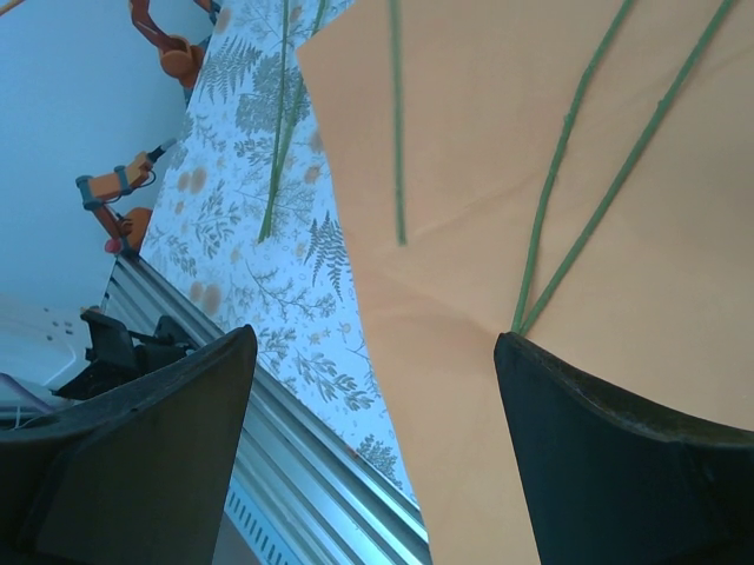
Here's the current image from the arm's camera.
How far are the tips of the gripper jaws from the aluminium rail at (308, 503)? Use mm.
approx 342mm
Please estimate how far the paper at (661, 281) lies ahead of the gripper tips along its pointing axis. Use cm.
Looks like 9.8cm.
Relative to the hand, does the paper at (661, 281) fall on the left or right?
Easy: right.
